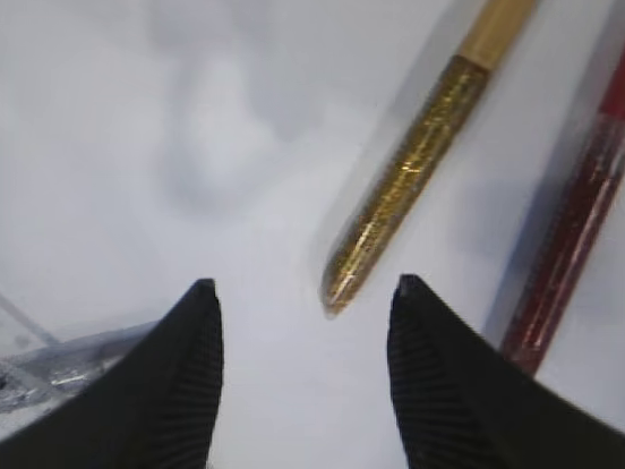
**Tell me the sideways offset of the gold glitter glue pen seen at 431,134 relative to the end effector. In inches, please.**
1.6 to the right

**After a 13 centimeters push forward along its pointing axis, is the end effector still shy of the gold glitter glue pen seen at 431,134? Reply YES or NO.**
NO

